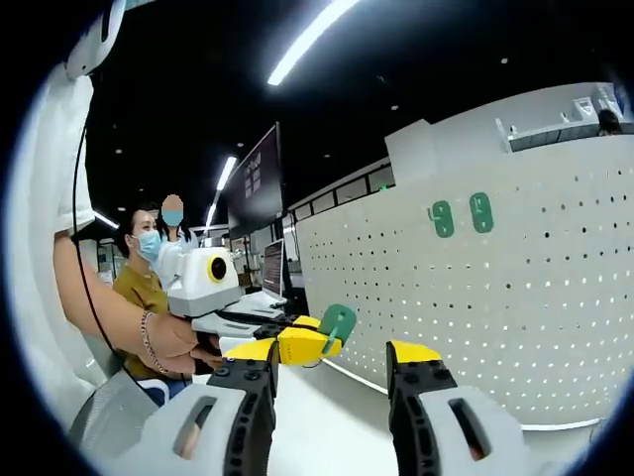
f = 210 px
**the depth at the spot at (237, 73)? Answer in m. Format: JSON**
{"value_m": 1.391}

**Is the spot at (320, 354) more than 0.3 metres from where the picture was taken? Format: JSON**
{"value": false}

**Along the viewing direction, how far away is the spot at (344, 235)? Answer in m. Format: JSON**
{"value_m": 0.383}

